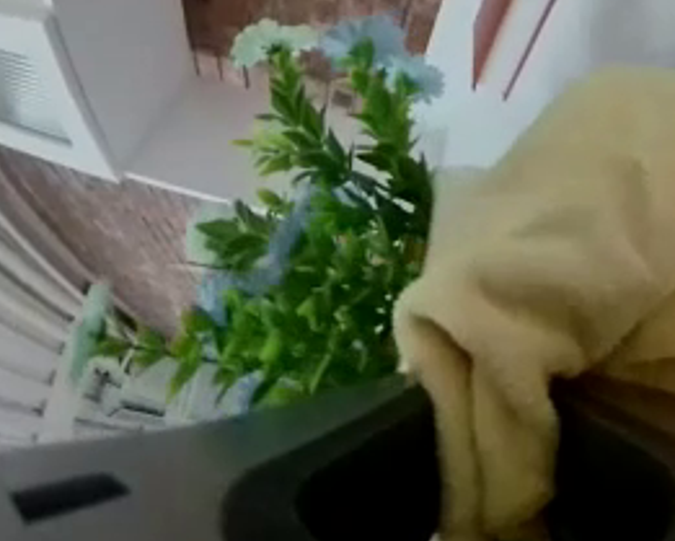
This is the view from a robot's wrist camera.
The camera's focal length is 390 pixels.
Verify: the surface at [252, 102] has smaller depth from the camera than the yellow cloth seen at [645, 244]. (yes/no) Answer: No
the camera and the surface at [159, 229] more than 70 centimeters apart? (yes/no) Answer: Yes
